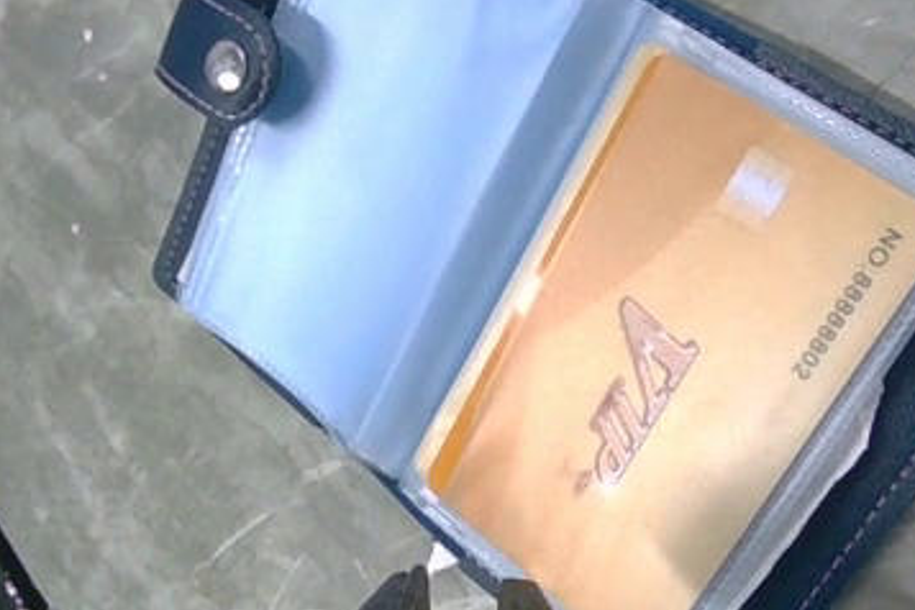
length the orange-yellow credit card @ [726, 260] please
~3.3 inches
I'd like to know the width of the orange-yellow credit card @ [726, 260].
~2.2 inches
